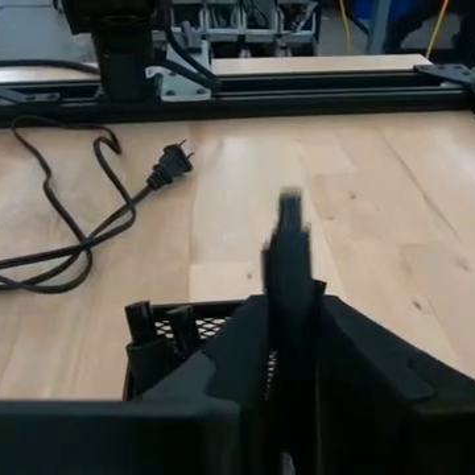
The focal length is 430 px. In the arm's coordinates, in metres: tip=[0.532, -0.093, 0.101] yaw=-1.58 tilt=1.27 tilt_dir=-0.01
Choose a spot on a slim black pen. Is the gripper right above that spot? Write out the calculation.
Slim black pen: pixel (288, 244)
Going straight down, the gripper lands at: (291, 313)
Offset right in the image ≈ -0.001 m
Offset up in the image ≈ 0.008 m
Image right, in the arm's axes = (cos(yaw), sin(yaw)) = (cos(-1.58), sin(-1.58)) = (-0.009, -1.000)
Image up, in the arm's axes = (-sin(yaw), cos(yaw)) = (1.000, -0.009)
Move = offset right × image right + offset up × image up = -0.001 × (-0.009, -1.000) + 0.008 × (1.000, -0.009) = (0.008, 0.001) m
Target = tip + move = (0.532, -0.093) + (0.008, 0.001) = (0.540, -0.092) m
Distance to move = √(0.008² + 0.001²) = 0.008 m
Lined up (within 0.02 m)? 0.008 < 0.02, so yes
